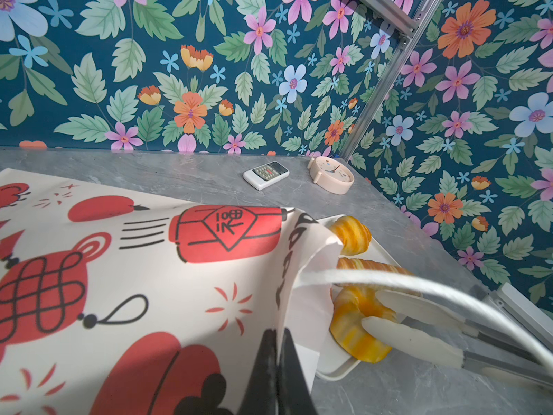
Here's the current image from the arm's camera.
Please determine how far apart the spot at pixel <526, 311> and the spot at pixel <203, 325> are. Use cm.
64.1
How far off is the spot at pixel <71, 101> from the spot at pixel <19, 130>, in cm?
8.8
I'd like the distance from the camera to the spot at pixel <266, 292>. Use cm.
12.1
Is the spot at pixel <19, 130> in excess of 20 cm from the lens? (yes/no)
Yes
The spot at pixel <177, 49> nearer to the lens than the spot at pixel <148, 230>? (yes/no)
No
